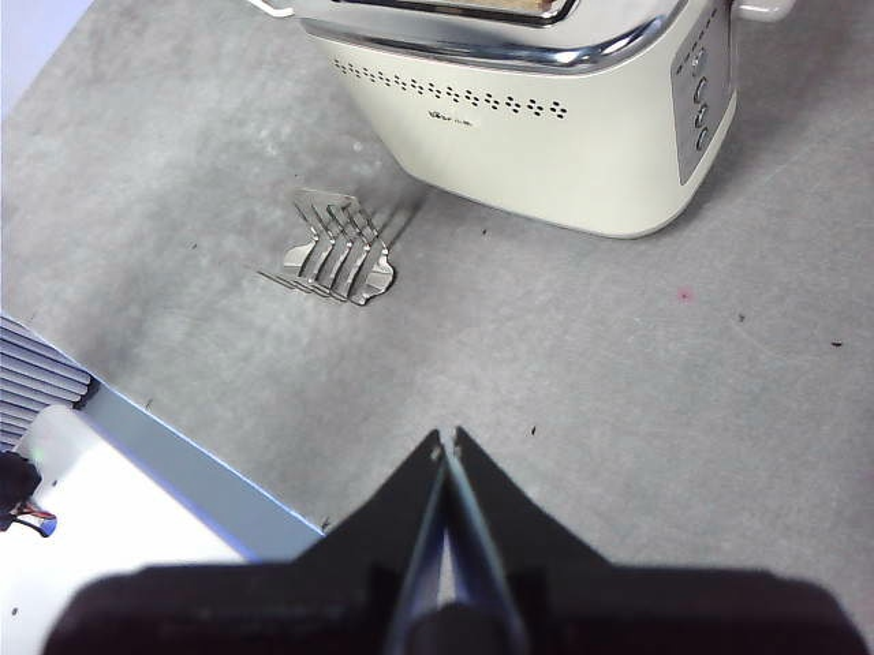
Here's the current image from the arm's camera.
Give the along-axis distance from the fingertip plane to the toaster. Use cm. Reply in plain English.
=> 23.2 cm ahead.
Determine the left-right offset of the toaster from the fingertips. Use cm. Reply in plain English.
=> Roughly 6.7 cm to the right for the toaster.
